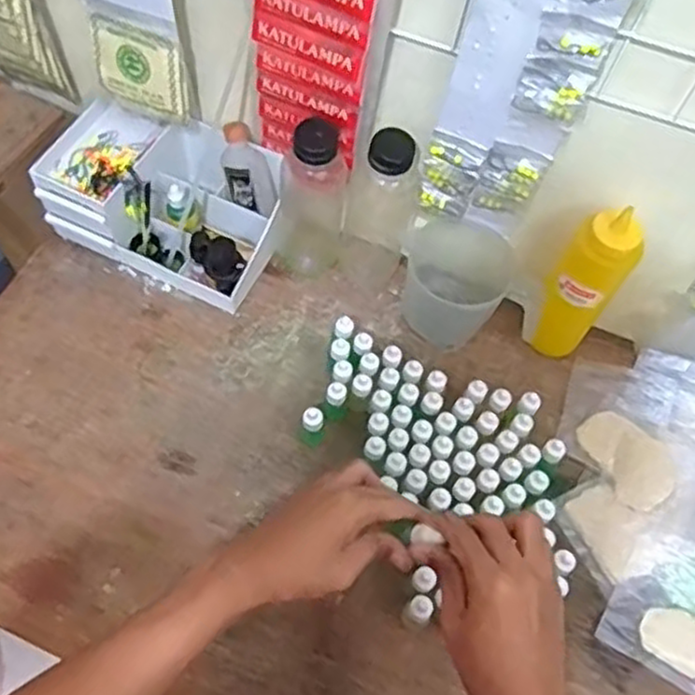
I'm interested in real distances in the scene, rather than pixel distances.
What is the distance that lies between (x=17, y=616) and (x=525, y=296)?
53.2 cm

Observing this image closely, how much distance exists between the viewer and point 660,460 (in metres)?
0.70

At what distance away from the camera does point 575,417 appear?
2.454 ft

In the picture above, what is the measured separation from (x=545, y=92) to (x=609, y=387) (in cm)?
33.8

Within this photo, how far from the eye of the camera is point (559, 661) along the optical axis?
1.498 ft

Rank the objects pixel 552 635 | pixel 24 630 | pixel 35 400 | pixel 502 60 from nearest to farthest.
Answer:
pixel 552 635, pixel 502 60, pixel 24 630, pixel 35 400

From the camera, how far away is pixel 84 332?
743 mm

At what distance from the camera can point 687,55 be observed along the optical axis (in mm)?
505

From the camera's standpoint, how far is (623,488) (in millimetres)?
699

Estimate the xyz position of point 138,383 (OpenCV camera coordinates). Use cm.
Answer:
(-20.5, 3.5, 72.4)

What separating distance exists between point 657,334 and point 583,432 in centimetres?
12.4

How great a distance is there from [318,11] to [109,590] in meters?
0.50

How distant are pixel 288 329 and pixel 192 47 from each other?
0.29 m

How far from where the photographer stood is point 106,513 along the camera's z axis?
0.67 m

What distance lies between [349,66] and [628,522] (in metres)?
0.47

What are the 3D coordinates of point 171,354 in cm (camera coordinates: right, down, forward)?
(-17.7, 0.6, 74.2)

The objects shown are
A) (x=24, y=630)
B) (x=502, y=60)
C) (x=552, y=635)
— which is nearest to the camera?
(x=552, y=635)

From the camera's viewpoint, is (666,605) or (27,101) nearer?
(666,605)

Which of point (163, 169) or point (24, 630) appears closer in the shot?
point (24, 630)

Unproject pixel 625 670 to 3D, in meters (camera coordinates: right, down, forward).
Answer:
(0.233, 0.270, 0.649)

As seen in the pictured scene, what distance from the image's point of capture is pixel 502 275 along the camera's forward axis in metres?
0.74

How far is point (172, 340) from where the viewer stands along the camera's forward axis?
29.42 inches
